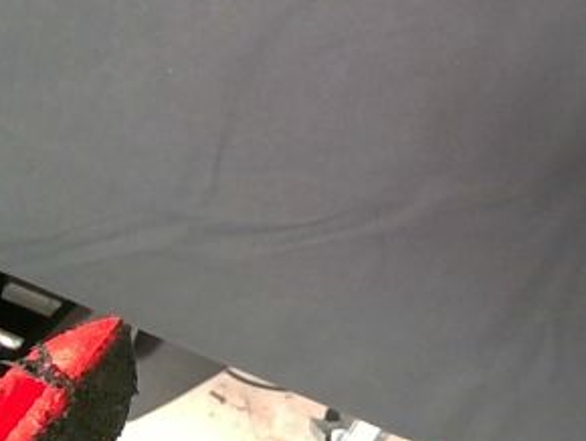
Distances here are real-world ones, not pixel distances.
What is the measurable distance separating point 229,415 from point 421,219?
1431 millimetres

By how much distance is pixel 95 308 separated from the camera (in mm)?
384

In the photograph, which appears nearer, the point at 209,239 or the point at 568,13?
the point at 568,13

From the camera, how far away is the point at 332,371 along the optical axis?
38.4cm

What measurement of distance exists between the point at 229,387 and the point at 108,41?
1420mm

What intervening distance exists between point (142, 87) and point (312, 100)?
0.069 m

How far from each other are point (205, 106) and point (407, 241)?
104 mm

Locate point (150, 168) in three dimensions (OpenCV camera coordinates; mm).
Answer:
(-59, -23, 344)

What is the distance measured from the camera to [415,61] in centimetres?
30.3

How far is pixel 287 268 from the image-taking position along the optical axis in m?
0.359

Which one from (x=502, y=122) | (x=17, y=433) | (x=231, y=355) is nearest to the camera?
(x=17, y=433)

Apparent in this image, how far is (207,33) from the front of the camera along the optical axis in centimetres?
31.0

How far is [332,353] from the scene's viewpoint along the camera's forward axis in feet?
1.241

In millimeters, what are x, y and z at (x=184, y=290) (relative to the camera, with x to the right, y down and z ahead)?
(-48, 31, 372)

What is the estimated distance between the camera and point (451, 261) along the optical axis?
34.5cm

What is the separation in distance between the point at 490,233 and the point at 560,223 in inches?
1.23

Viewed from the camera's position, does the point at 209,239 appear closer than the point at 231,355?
Yes

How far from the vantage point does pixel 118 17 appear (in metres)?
0.312

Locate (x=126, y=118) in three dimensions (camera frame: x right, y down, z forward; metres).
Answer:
(-0.068, -0.043, 0.334)

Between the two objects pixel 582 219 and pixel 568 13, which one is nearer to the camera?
pixel 568 13

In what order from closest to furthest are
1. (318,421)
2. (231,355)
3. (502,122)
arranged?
(502,122) < (231,355) < (318,421)

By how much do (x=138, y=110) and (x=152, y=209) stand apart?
0.152ft

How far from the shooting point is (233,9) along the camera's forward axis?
30.4 cm
